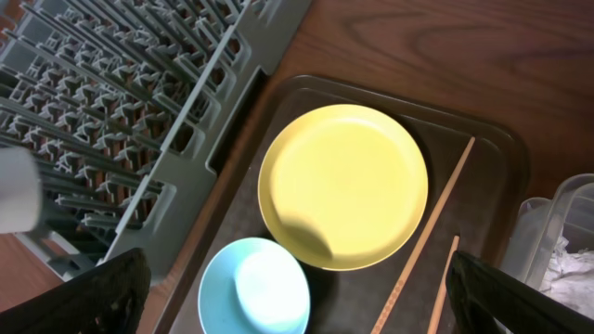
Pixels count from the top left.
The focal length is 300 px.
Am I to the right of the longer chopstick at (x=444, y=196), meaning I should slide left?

Nope.

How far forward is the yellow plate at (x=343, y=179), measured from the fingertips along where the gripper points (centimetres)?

About 23.7 cm.

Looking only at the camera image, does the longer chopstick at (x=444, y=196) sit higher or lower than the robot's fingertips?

Higher.

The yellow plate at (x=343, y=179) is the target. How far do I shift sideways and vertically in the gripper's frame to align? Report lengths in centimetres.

5.5 cm right / 8.7 cm down.

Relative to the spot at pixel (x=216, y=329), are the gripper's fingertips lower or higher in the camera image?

Higher.

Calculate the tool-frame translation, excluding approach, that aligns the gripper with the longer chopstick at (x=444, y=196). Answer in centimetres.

15.4 cm right / 8.7 cm down.

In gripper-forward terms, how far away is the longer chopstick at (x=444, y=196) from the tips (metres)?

About 0.200 m.

